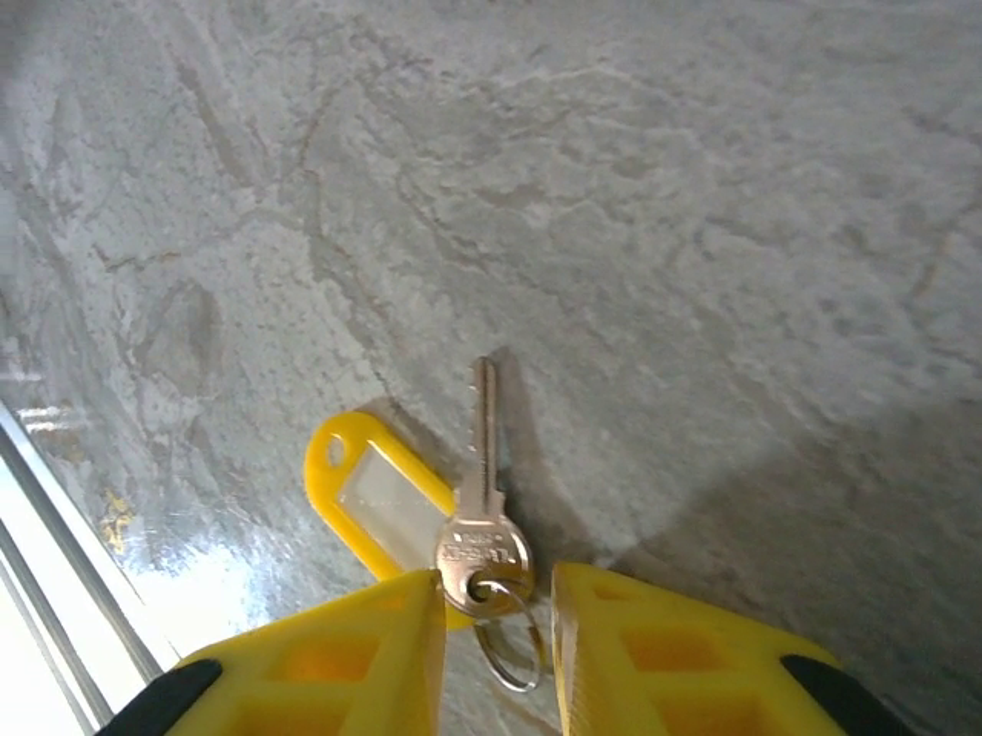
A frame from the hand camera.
The straight-line distance between the gripper tips and the silver key at [482, 545] is 0.9 centimeters.
In gripper coordinates, the offset from the fingertips to the yellow plastic key tag at [376, 494] is 2.3 centimeters left, 0.2 centimeters up and 2.3 centimeters forward.
